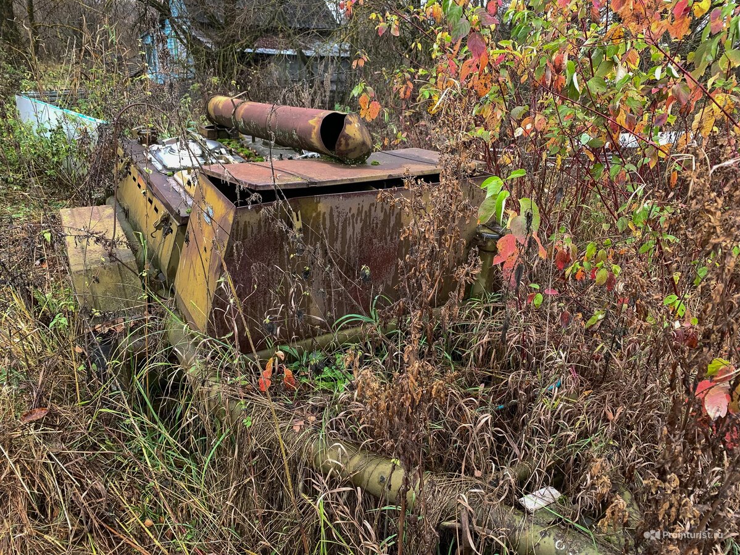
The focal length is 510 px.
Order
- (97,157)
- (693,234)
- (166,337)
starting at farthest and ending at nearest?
(97,157) > (166,337) > (693,234)

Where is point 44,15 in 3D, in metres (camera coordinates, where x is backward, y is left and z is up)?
(-10.75, 6.88, 5.53)

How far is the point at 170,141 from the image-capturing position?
3510mm

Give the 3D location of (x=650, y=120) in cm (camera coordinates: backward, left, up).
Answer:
(-251, -138, 78)

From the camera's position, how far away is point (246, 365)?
2118 millimetres

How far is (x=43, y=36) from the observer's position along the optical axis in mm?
8828

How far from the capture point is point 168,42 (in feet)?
31.2

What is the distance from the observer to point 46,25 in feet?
26.8

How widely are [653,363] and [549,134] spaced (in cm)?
113

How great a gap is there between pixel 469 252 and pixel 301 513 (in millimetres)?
1425

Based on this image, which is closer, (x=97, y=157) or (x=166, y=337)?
(x=166, y=337)

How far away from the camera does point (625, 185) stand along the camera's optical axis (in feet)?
9.21

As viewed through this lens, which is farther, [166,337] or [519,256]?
[166,337]

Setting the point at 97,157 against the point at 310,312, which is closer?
the point at 310,312

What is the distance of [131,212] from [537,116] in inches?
101

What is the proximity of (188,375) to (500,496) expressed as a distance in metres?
1.31

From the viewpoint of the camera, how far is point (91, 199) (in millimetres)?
4329

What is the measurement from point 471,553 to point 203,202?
5.52 feet

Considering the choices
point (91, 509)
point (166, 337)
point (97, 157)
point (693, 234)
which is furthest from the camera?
point (97, 157)

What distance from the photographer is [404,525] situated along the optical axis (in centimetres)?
173

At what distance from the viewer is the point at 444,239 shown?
71.8 inches

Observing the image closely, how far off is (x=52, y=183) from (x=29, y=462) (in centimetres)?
422

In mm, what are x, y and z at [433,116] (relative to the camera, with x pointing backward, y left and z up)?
(-5792, -722, 1824)
